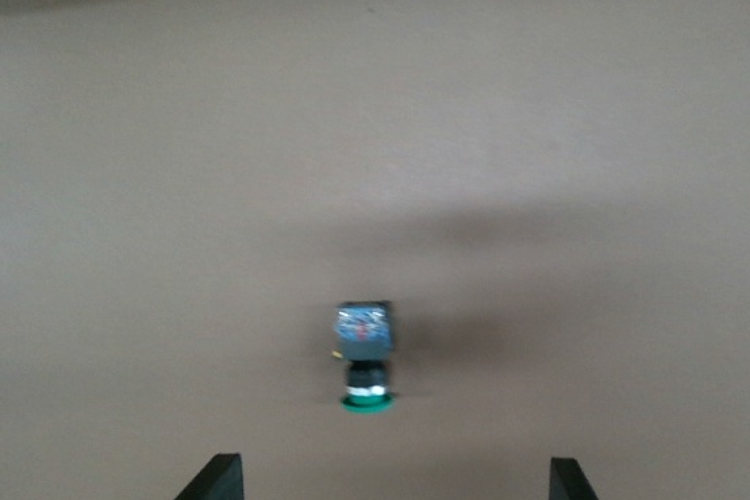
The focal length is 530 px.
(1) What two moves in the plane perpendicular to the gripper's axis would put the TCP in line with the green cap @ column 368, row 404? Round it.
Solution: Left by 4 cm and down by 6 cm.
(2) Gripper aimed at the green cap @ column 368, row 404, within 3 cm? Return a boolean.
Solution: False
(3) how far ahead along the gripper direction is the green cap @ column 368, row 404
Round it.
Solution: Approx. 21 cm.
